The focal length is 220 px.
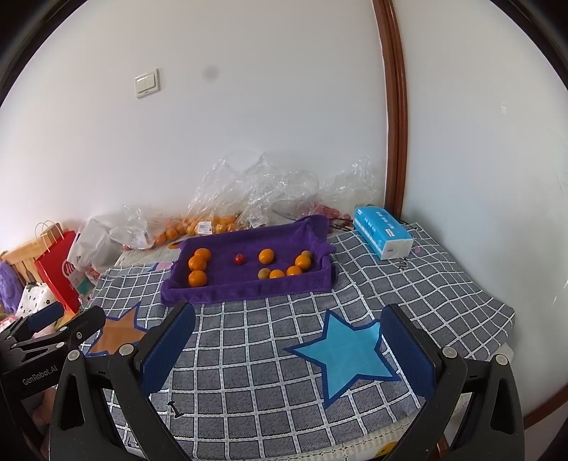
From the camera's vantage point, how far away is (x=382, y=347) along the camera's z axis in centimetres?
28.5

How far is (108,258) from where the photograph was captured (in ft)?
1.93

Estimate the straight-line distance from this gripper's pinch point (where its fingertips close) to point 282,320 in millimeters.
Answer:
247

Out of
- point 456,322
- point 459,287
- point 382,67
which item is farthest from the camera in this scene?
point 382,67

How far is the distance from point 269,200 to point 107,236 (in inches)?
23.81

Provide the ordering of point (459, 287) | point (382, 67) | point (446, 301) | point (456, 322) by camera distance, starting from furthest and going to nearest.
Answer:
point (382, 67) → point (459, 287) → point (446, 301) → point (456, 322)

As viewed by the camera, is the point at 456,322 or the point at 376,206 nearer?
the point at 456,322

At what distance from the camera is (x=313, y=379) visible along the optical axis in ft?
0.85

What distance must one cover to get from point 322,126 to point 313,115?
46 millimetres

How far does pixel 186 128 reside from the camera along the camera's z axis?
55.5cm

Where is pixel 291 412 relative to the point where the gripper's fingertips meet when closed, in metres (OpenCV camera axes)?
(0.003, 0.184, 0.091)

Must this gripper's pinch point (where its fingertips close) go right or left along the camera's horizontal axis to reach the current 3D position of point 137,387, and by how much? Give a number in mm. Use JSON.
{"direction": "left", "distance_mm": 48}

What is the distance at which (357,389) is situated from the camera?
239 millimetres

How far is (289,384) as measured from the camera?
0.26 meters

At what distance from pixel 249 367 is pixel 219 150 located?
23.31 inches

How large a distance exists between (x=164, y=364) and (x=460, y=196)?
2.100 feet

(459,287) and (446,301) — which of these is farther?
(459,287)

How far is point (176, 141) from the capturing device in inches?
22.39

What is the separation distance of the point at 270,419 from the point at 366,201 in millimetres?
644

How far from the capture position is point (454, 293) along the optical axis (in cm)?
34.4

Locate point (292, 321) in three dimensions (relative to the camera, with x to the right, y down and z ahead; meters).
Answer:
(0.007, 0.134, 0.352)

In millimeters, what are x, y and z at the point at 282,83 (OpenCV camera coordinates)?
(-19, -475, 529)

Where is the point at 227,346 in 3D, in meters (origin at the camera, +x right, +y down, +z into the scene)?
(-0.099, 0.168, 0.314)

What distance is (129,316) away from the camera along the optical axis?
13.95 inches

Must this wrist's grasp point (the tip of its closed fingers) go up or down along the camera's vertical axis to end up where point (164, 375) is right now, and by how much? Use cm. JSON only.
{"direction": "down", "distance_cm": 1.9}

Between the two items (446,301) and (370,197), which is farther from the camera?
(370,197)

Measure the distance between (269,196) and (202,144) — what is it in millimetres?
278
